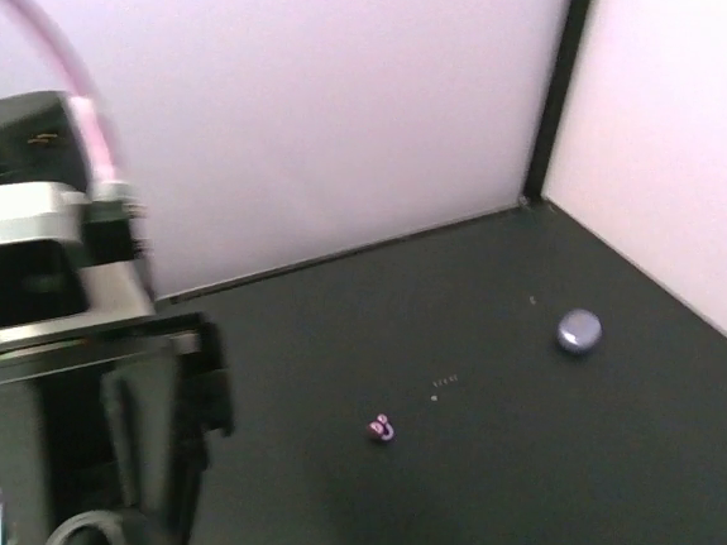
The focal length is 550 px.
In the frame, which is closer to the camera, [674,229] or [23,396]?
[23,396]

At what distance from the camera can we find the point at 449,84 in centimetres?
79.6

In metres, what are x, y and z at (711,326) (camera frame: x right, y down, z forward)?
(0.468, 0.073, 0.715)

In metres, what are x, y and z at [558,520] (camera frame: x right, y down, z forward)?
(0.185, 0.235, 0.507)

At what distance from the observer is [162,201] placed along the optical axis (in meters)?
0.705

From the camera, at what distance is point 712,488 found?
53.2 centimetres

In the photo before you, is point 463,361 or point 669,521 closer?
point 669,521

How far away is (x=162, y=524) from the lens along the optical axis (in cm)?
16.9

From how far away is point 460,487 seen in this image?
532 mm

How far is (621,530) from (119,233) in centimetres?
52.3

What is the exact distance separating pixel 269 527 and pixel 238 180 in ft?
1.427

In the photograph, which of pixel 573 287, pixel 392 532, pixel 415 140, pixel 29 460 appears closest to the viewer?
pixel 29 460

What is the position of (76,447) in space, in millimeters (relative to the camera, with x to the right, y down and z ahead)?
(-105, 64, 202)

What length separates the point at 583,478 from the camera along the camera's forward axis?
540 mm

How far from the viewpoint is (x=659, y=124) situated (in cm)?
73.4

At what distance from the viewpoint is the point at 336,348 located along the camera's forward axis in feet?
2.203

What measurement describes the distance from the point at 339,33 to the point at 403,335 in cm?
38.4

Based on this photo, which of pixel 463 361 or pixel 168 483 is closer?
pixel 168 483

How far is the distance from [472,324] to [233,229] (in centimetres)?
35.3

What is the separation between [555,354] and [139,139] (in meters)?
0.563

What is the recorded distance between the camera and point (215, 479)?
0.535m

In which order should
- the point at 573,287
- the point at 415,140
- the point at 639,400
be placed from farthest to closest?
the point at 415,140, the point at 573,287, the point at 639,400

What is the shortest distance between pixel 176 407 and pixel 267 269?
658 mm
